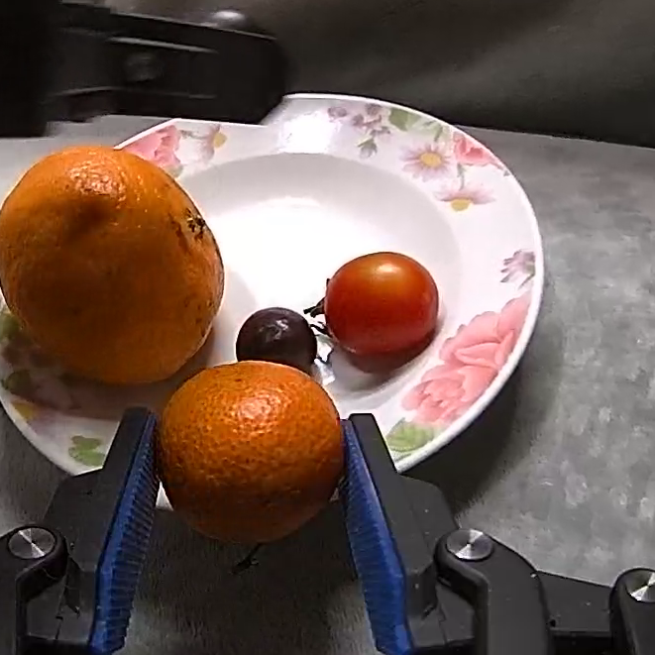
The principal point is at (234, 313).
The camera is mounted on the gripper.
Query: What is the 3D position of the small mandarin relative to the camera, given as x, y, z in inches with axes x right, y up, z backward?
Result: [0.1, -1.2, -3.9]
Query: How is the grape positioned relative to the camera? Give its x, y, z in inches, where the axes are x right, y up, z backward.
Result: [0.4, -0.7, -6.9]
